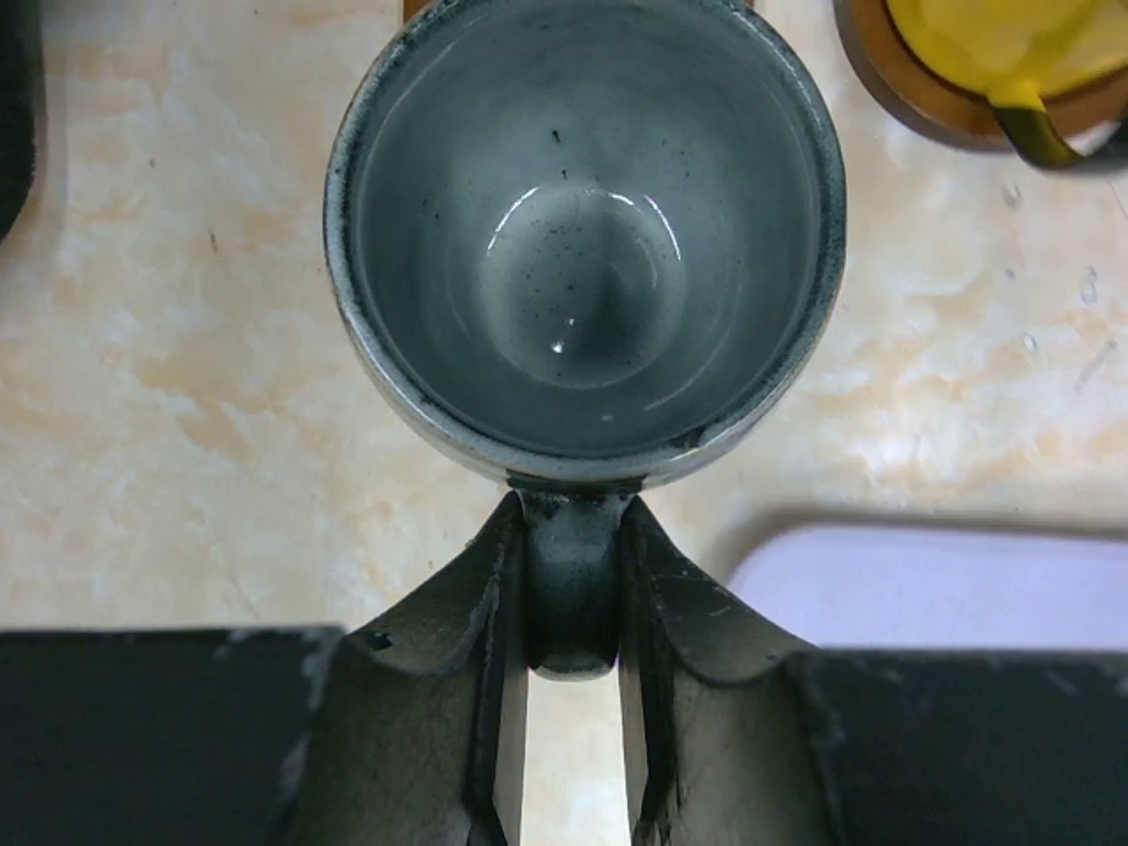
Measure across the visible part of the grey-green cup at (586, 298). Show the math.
Physical span ≈ 7.7 cm
Opposite edges: (394, 406), (839, 157)
Apparent span = √((839 − 394)² + (406 − 157)²) = 510 px
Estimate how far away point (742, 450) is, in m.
0.227
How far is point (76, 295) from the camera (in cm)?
24.0
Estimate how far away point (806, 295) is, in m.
0.105
